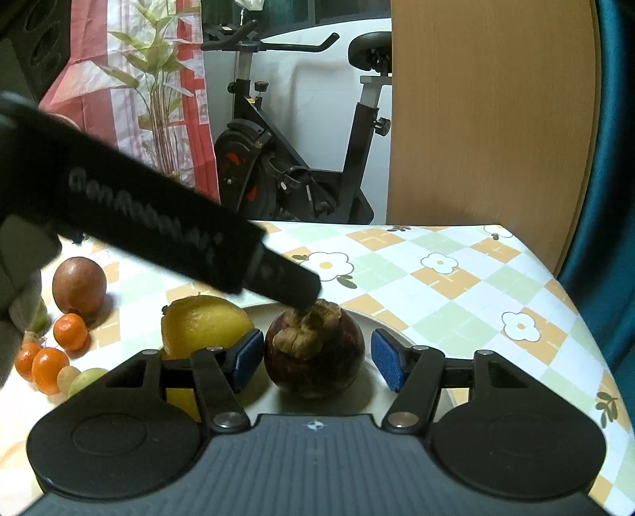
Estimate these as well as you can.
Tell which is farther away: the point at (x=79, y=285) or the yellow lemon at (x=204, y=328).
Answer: The point at (x=79, y=285).
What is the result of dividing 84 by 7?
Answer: 12
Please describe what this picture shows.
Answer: A black gripper with blue-tipped jaws is positioned around a dark purple fruit on a plate, with other fruit on the table and an exercise bike in the background.
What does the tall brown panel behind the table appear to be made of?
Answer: Wood or wood veneer
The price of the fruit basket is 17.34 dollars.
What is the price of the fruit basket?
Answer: 17.34 dollars
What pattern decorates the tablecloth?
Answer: Checks with flowers
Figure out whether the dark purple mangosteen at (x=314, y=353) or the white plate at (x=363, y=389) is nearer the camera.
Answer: The dark purple mangosteen.
